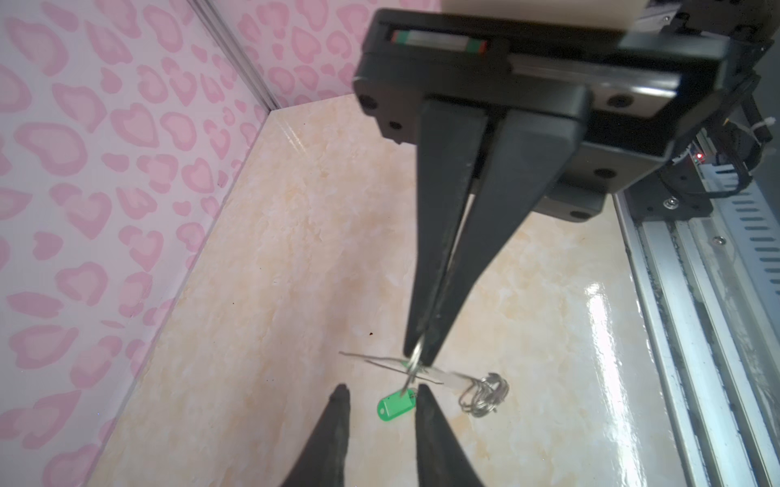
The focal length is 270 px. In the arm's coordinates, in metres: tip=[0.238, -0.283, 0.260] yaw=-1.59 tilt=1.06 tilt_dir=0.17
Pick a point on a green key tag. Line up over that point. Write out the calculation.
Green key tag: at (394, 404)
Where the gripper would land: (449, 419)
Gap right in the image ≈ -0.062 m
Gap up in the image ≈ 0.015 m
Image right, in the arm's axes = (cos(yaw), sin(yaw)) = (cos(-1.59), sin(-1.59)) = (-0.019, -1.000)
Image up, in the arm's axes = (-sin(yaw), cos(yaw)) = (1.000, -0.019)
Move = gap right · image right + gap up · image up = -0.062 · (-0.019, -1.000) + 0.015 · (1.000, -0.019) = (0.016, 0.062) m
New position = tip + move = (0.238, -0.283) + (0.016, 0.062) = (0.254, -0.221) m
Length of the move = √(0.016² + 0.062²) = 0.064 m
Lined up already (within 0.02 m)? 0.064 ≥ 0.02, so no
